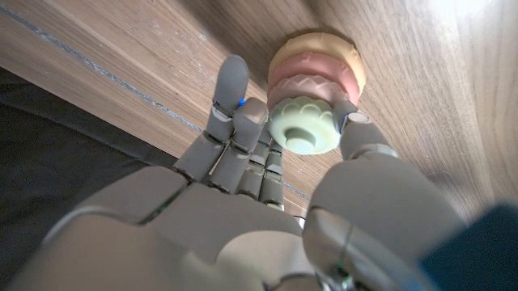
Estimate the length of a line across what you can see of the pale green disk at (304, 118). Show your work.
Real size ≈ 4.3 cm
Opposite edges: (304, 96), (304, 154)
Size in pixels = 154 - 96 = 58 px
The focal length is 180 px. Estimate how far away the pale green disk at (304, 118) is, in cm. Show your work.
Distance from the camera = focal length × real size / size in pixels = 180 × 4.3 / 58 = 13.3 cm
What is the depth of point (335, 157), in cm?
30.4
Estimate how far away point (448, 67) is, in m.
0.14
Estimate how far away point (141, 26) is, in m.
0.19
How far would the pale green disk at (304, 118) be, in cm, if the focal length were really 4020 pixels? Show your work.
Distance from the camera = focal length × real size / size in pixels = 4020 × 4.3 / 58 = 298.0 cm
